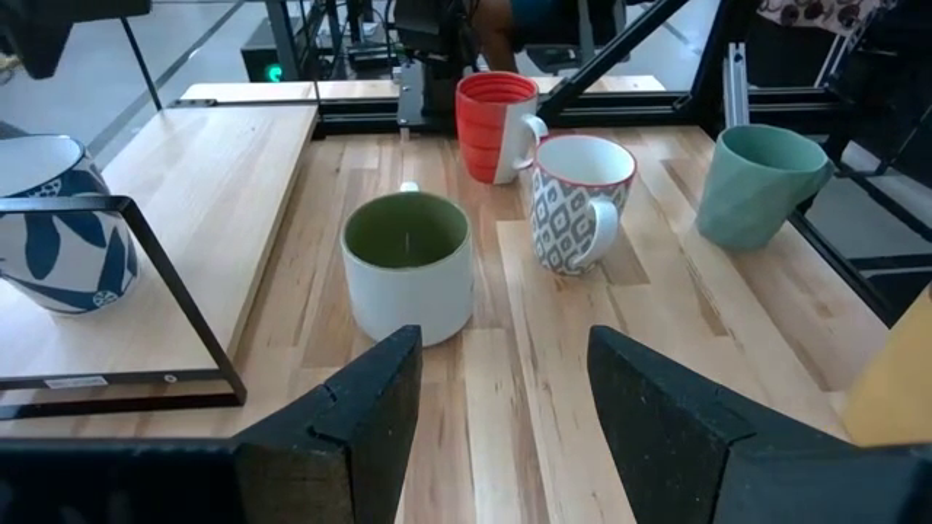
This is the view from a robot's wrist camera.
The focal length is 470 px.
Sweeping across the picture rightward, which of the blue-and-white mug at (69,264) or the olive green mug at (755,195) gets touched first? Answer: The blue-and-white mug
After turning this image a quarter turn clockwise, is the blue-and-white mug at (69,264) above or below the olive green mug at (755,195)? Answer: Above
